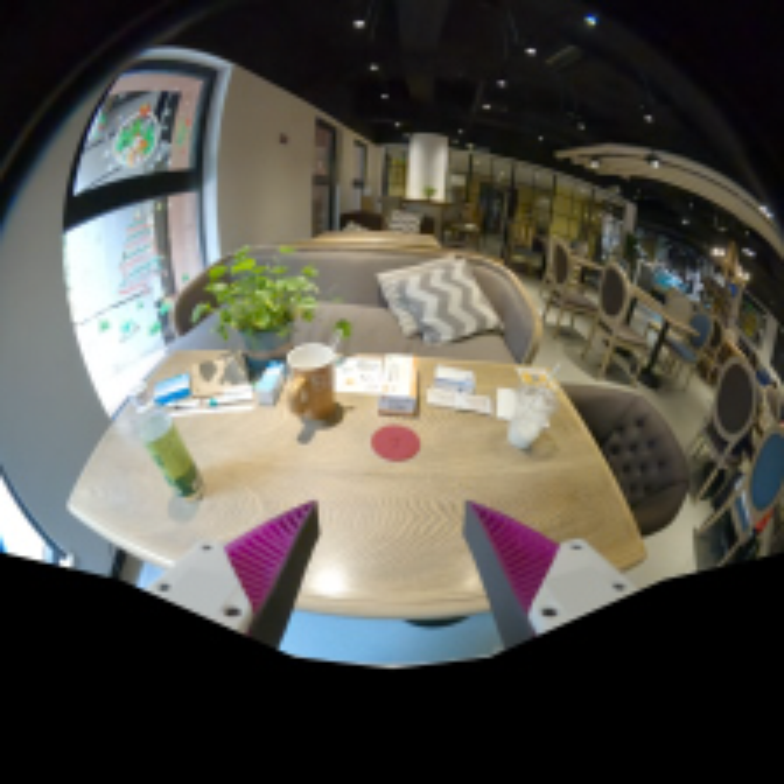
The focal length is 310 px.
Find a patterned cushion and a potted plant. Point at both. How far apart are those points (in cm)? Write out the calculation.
Patterned cushion: at (439, 299), depth ≈ 137.4 cm
Potted plant: at (260, 302), depth ≈ 60.1 cm
Gap across the image ≈ 55.2 cm
Depth gap = 137.4 - 60.1 = 77.3 cm
Straight-line distance = sqrt(gap across the image^2 + depth gap^2) = sqrt(55.2^2 + 77.3^2) = 95.0 cm
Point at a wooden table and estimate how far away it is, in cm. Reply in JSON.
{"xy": [351, 526], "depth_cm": 41.6}
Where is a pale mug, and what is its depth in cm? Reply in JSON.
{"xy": [313, 376], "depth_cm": 52.5}
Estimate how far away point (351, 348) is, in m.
1.291
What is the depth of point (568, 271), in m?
2.392
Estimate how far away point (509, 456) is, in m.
0.548
